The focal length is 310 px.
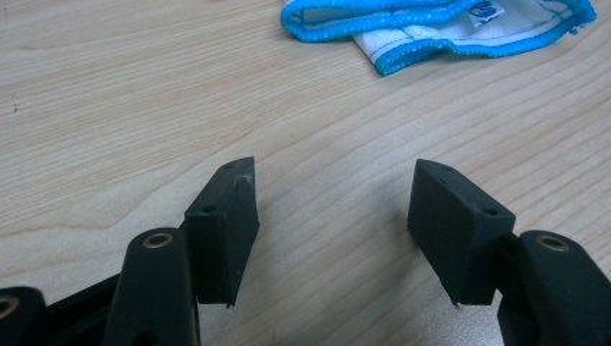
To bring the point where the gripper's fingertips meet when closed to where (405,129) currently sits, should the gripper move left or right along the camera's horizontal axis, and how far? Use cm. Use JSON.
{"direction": "right", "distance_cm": 3.1}

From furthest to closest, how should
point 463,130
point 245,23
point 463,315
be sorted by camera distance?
1. point 245,23
2. point 463,130
3. point 463,315

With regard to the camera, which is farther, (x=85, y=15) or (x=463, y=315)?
(x=85, y=15)

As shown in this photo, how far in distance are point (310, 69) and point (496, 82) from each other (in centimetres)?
8.4

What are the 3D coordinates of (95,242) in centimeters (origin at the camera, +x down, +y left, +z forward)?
(2.3, 7.0, 10.3)

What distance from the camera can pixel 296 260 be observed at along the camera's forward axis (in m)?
0.101

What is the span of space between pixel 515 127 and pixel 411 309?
88mm

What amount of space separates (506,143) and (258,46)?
11.7 centimetres

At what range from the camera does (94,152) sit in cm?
12.0

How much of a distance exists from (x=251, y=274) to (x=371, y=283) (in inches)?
1.48

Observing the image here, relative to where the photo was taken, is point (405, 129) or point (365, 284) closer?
point (365, 284)

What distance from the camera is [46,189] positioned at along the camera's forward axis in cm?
11.2

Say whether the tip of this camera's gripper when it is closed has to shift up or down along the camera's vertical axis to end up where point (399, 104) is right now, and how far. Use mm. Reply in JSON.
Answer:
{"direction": "up", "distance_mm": 31}

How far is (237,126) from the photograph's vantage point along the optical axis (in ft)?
0.417

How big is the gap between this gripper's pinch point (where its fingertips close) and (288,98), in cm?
4.4

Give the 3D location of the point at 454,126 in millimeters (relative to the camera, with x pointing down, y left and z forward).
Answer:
(-19, -61, 128)

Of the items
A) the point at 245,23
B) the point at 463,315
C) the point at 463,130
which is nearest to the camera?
the point at 463,315

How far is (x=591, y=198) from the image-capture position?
112 mm

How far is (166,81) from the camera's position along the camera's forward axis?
0.455ft

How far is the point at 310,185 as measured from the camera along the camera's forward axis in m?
0.114

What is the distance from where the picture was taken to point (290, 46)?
0.150m

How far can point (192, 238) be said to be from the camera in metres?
0.065

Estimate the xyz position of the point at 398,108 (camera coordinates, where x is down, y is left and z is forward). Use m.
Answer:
(-0.027, -0.039, 0.132)

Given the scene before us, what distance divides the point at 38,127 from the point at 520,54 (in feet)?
0.711

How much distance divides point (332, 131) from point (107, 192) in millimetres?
86

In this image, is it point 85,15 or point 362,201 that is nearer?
point 362,201

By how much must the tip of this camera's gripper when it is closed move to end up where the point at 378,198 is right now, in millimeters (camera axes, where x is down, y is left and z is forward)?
(7, -16, 0)
